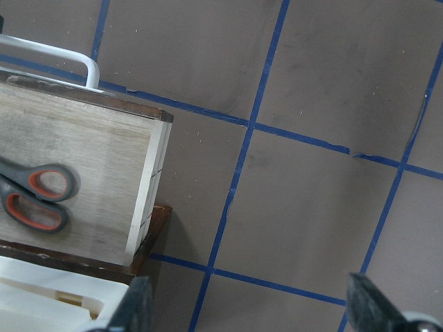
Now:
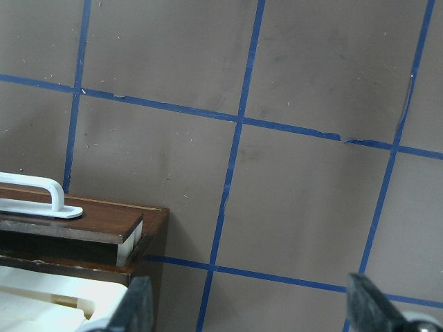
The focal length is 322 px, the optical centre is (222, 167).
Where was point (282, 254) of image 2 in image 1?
[280, 262]
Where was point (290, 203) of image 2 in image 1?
[293, 212]
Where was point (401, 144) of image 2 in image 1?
[408, 162]
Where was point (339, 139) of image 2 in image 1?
[348, 152]
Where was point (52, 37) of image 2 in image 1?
[69, 24]
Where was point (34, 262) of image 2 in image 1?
[40, 256]
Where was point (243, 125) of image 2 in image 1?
[254, 130]
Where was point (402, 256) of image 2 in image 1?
[399, 273]
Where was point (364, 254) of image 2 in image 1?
[362, 268]
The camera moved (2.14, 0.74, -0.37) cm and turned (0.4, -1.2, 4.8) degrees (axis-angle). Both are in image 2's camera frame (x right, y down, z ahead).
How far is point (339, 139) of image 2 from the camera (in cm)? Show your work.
Match in image 1: (348, 152)
Lens distortion: small
Corrected for the turn = (348, 152) rotated by (-0.4, 1.2, -4.8) degrees = (354, 143)
Shift in x = 354 - 339 = 15 px
Pixels from centre = 354 - 222 = 132 px
Depth = (focal length * move right - pixels from centre * move ahead) / shift = (322 * 2.14 - 132 * (-0.37)) / 15 = (689.08 - (-48.84)) / 15 = 737.92 / 15 = 49.2 cm
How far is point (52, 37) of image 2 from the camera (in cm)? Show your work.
Match in image 1: (69, 24)
Lens distortion: small
Corrected for the turn = (69, 24) rotated by (-0.4, 1.2, -4.8) degrees = (66, 41)
Shift in x = 66 - 52 = 14 px
Pixels from centre = 66 - 222 = -156 px
Depth = (focal length * move right - pixels from centre * move ahead) / shift = (322 * 2.14 - (-156) * (-0.37)) / 14 = (689.08 - 57.72) / 14 = 631.36 / 14 = 45.1 cm
